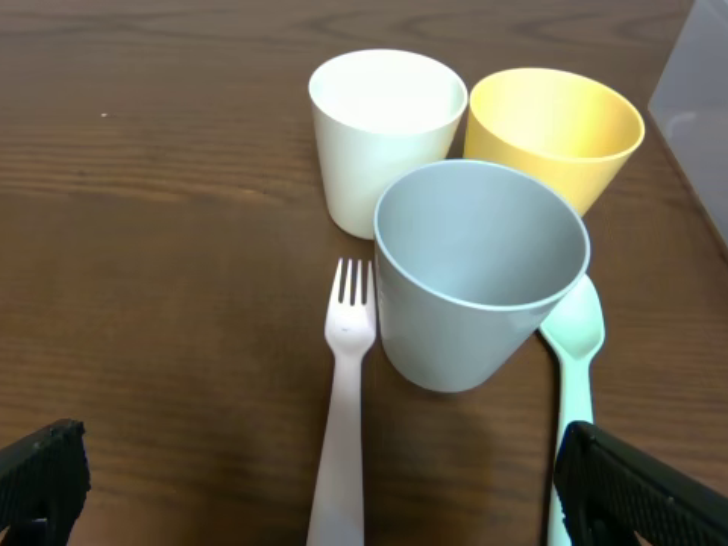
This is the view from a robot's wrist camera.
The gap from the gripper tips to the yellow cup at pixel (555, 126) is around 23 cm.
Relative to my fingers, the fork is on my right.
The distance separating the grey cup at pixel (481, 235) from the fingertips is 15 cm.
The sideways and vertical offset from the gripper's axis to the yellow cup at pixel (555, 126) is 13 cm right and 3 cm up.
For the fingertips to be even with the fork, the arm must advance 14 cm.
